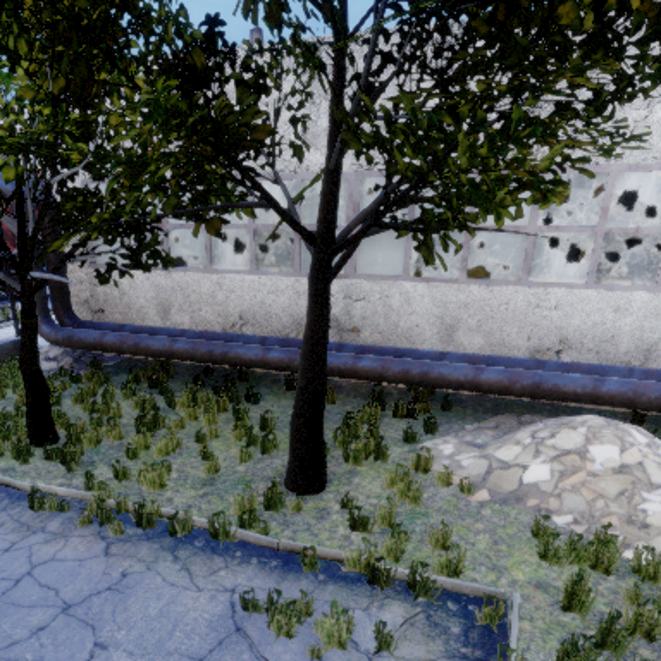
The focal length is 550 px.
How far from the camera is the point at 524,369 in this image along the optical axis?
12726 mm

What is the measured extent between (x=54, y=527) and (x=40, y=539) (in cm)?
33

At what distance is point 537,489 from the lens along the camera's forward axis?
30.2 ft

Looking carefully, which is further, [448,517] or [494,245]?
[494,245]

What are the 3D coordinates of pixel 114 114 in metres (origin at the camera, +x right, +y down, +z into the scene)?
(-3.08, -3.00, 7.96)

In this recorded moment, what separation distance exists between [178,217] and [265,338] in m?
4.06

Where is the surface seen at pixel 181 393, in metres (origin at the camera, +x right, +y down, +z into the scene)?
(-3.84, 1.63, 13.68)

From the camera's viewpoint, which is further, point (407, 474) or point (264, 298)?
point (264, 298)

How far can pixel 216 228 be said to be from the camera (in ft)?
25.7

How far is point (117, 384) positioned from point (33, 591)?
8410 millimetres

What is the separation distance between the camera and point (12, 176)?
26.0ft

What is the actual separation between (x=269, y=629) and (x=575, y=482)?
5604mm

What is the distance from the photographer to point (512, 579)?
7.20 metres

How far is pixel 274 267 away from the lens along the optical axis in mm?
34835

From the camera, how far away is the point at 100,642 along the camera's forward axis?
5487 millimetres

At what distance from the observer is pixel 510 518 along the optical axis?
867 cm

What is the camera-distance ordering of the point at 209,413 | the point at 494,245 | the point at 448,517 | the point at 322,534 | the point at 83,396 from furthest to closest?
1. the point at 494,245
2. the point at 83,396
3. the point at 209,413
4. the point at 448,517
5. the point at 322,534

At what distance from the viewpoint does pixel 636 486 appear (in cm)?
878

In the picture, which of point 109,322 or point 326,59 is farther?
point 109,322

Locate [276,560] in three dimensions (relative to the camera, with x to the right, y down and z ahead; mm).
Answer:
(-748, 3185, 7214)

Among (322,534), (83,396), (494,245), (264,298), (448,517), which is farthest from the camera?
(494,245)

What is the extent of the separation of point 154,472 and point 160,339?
5.77m

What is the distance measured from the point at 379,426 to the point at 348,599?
17.2ft
